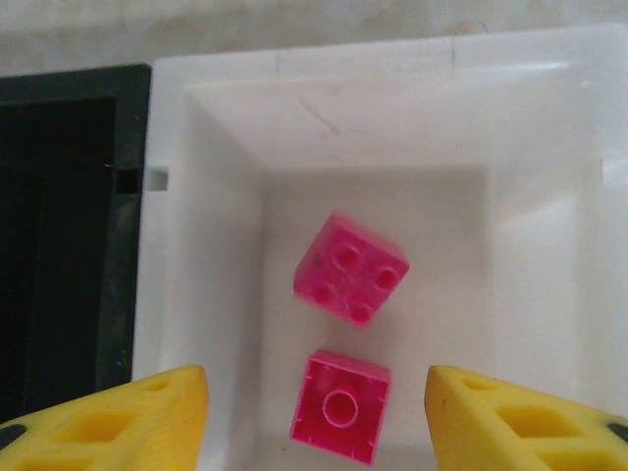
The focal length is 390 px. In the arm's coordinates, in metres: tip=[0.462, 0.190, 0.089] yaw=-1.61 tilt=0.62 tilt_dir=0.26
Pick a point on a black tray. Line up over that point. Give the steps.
Black tray: at (73, 127)
Where the gripper would land: (350, 344)
Gap right in the picture ≈ -0.084 m
Gap up in the picture ≈ 0.077 m
Picture right, in the arm's axes = (cos(yaw), sin(yaw)) = (cos(-1.61), sin(-1.61)) = (-0.039, -0.999)
Picture up, in the arm's axes = (-sin(yaw), cos(yaw)) = (0.999, -0.039)
Move = gap right * picture right + gap up * picture up = -0.084 * (-0.039, -0.999) + 0.077 * (0.999, -0.039) = (0.080, 0.081) m
New position = tip + move = (0.462, 0.190) + (0.080, 0.081) = (0.542, 0.271) m
Distance to move = sqrt(0.080^2 + 0.081^2) = 0.114 m
Lined up to begin with (within 0.02 m)? 0.114 >= 0.02, so no
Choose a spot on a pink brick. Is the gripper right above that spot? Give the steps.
Pink brick: at (340, 406)
Where the gripper would land: (350, 344)
Gap right in the picture ≈ -0.001 m
Gap up in the picture ≈ -0.020 m
Picture right, in the arm's axes = (cos(yaw), sin(yaw)) = (cos(-1.61), sin(-1.61)) = (-0.039, -0.999)
Picture up, in the arm's axes = (-sin(yaw), cos(yaw)) = (0.999, -0.039)
Move = gap right * picture right + gap up * picture up = -0.001 * (-0.039, -0.999) + (-0.020) * (0.999, -0.039) = (-0.020, 0.002) m
New position = tip + move = (0.462, 0.190) + (-0.020, 0.002) = (0.442, 0.192) m
Distance to move = sqrt((-0.020)^2 + 0.002^2) = 0.02010 m
Lined up (within 0.02 m)? 0.02010 >= 0.02, so no
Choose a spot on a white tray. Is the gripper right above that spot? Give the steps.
White tray: at (476, 147)
Where the gripper would land: (350, 344)
Gap right in the picture ≈ 0.050 m
Gap up in the picture ≈ 0.074 m
Picture right, in the arm's axes = (cos(yaw), sin(yaw)) = (cos(-1.61), sin(-1.61)) = (-0.039, -0.999)
Picture up, in the arm's axes = (-sin(yaw), cos(yaw)) = (0.999, -0.039)
Move = gap right * picture right + gap up * picture up = 0.050 * (-0.039, -0.999) + 0.074 * (0.999, -0.039) = (0.072, -0.053) m
New position = tip + move = (0.462, 0.190) + (0.072, -0.053) = (0.534, 0.137) m
Distance to move = sqrt(0.072^2 + (-0.053)^2) = 0.089 m
Lined up (within 0.02 m)? 0.089 >= 0.02, so no
